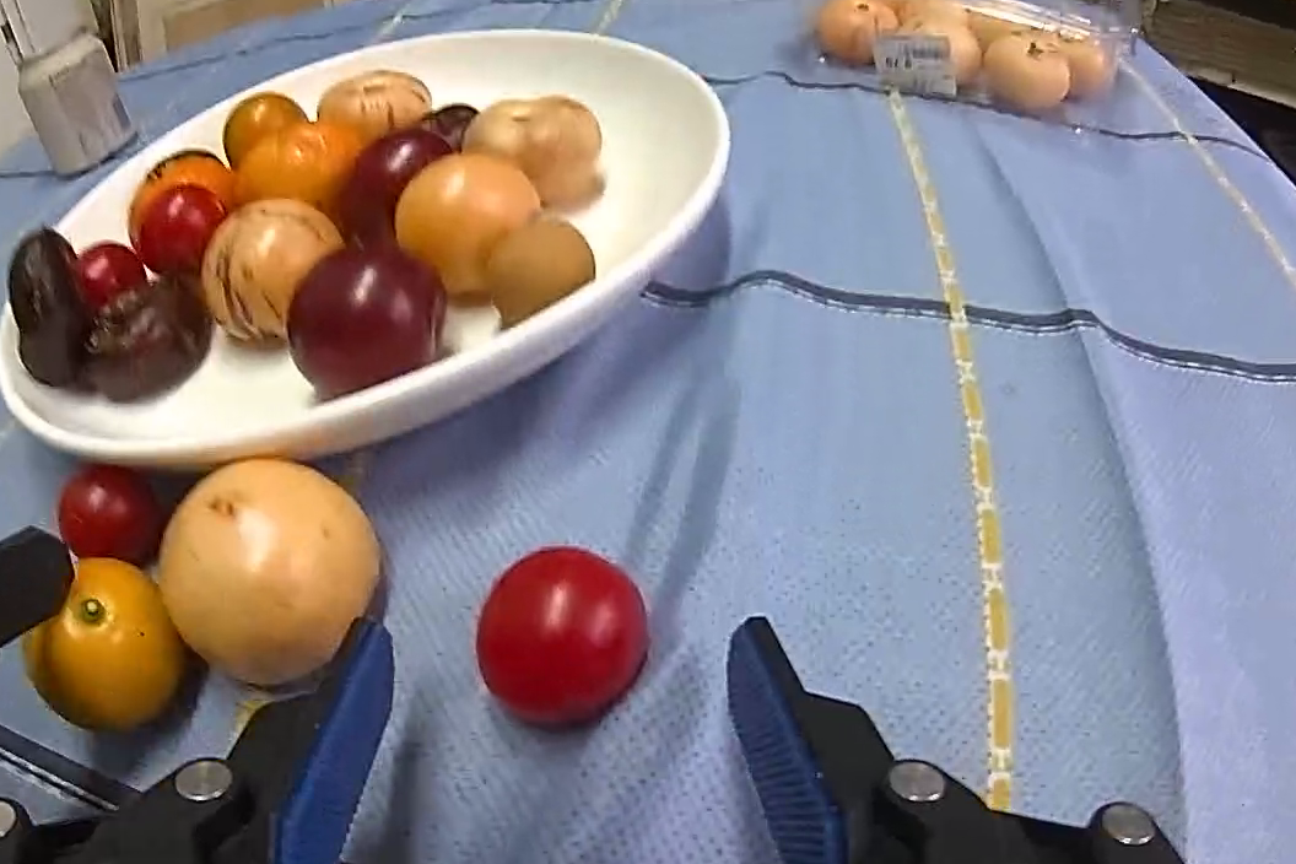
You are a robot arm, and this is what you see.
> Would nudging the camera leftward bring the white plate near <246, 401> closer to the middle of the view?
yes
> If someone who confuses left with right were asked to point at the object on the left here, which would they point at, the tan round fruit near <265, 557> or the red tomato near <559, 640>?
the red tomato
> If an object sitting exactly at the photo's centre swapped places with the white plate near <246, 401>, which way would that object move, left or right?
left
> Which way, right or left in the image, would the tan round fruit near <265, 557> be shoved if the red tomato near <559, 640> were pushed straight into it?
left
